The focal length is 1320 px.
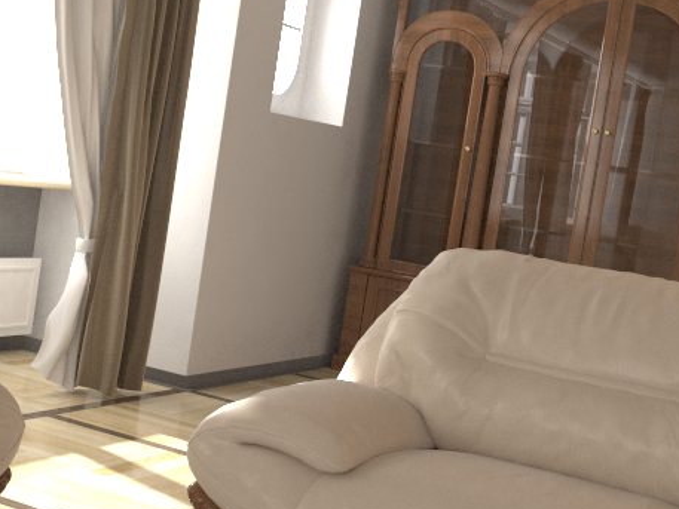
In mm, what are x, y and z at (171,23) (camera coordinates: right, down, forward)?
(-679, -940, 5284)

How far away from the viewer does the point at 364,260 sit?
6.83 m

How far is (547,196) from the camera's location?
6.49 metres

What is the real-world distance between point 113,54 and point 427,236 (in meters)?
2.23

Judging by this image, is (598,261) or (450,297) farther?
(598,261)

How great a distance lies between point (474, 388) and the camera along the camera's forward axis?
3.02 m

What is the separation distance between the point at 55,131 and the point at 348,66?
1.58 metres

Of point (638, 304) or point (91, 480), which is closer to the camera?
point (638, 304)

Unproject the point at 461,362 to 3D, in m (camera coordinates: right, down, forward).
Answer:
(0.27, 0.25, 3.06)

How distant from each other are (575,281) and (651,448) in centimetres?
46

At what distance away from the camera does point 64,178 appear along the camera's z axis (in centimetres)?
591

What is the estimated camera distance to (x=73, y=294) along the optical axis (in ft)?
16.7

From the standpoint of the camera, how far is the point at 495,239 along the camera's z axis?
6589mm

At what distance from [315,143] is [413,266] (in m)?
0.84

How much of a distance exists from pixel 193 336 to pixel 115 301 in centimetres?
62

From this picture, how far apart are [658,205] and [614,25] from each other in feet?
2.86

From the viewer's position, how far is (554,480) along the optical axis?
277 cm

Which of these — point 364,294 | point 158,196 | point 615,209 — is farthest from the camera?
point 364,294

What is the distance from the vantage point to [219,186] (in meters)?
5.63

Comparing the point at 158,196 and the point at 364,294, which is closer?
the point at 158,196

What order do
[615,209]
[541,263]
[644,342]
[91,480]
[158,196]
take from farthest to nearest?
[615,209]
[158,196]
[91,480]
[541,263]
[644,342]

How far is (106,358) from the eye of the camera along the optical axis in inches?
202

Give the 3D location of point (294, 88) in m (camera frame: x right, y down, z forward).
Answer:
(-0.23, -0.84, 6.67)
